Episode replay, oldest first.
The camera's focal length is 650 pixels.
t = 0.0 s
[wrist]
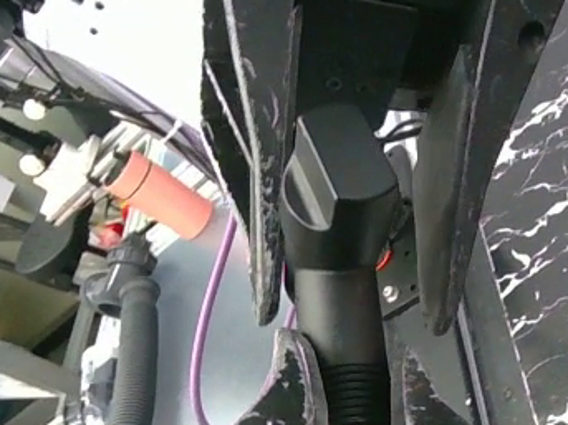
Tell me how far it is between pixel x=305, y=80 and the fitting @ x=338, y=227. 9.0 cm
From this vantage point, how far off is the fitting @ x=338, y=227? 12.4 cm
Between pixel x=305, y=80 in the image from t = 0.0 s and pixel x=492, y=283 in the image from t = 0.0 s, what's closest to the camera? pixel x=305, y=80 in the image from t = 0.0 s
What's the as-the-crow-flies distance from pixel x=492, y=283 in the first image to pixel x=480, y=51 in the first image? 34.7 cm
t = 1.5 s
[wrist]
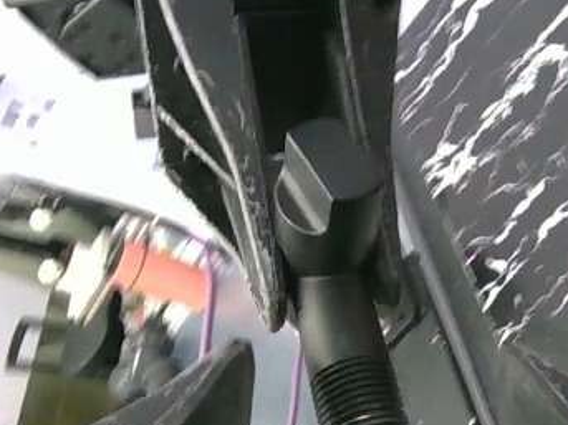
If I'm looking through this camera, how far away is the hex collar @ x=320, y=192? 14.0 cm
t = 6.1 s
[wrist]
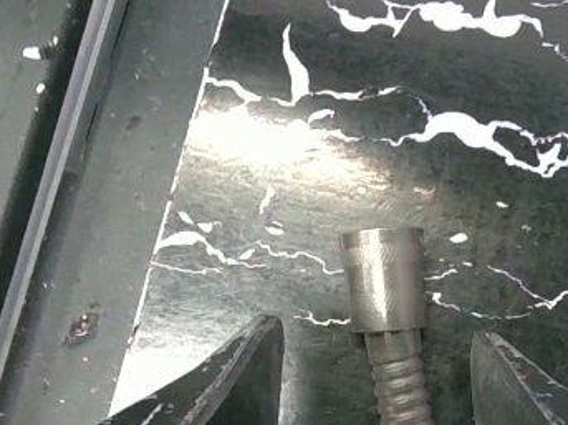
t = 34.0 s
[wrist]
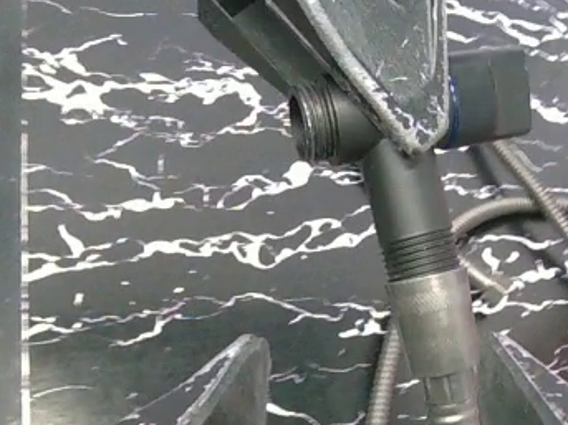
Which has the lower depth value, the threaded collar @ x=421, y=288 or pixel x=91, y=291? the threaded collar @ x=421, y=288
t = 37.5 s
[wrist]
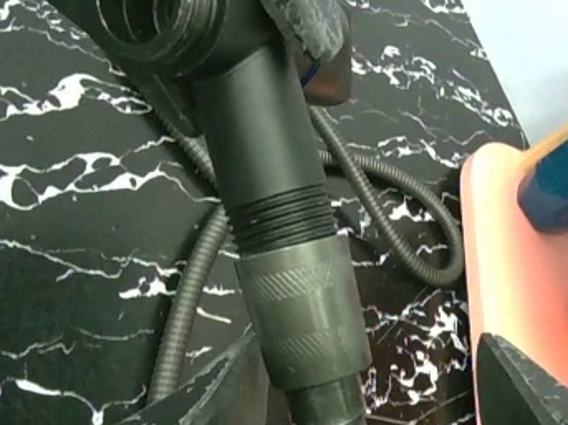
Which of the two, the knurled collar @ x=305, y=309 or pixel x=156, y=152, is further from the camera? pixel x=156, y=152
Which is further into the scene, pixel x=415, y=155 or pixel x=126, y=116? pixel x=415, y=155
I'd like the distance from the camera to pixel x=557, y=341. 51.3 cm
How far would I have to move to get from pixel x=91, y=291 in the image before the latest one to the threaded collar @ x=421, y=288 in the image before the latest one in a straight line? 26.2 cm
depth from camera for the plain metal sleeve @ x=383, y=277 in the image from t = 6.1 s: 16.4 cm
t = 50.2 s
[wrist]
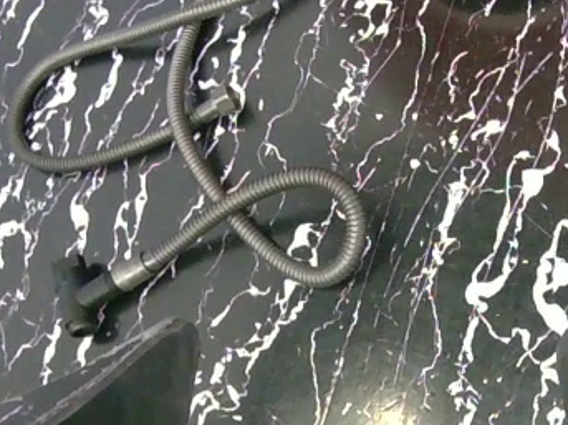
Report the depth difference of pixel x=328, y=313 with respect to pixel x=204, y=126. -11.5 cm
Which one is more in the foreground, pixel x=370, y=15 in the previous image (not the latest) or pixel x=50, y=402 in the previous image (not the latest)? pixel x=50, y=402 in the previous image (not the latest)
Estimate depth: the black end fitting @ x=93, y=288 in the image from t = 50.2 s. 50.0 cm
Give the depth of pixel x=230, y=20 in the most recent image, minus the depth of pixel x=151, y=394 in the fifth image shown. 24.0 cm
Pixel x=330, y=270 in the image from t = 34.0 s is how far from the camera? 42.3 cm
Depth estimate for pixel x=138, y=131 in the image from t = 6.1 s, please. 20.3 cm
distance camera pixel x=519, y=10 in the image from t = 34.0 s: 67.8 cm
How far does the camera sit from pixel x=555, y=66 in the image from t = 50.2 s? 40.7 cm
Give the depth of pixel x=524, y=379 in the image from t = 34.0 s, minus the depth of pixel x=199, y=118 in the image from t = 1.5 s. -9.9 cm
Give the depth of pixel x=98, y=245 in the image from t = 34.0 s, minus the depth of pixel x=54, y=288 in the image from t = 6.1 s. 19.9 cm
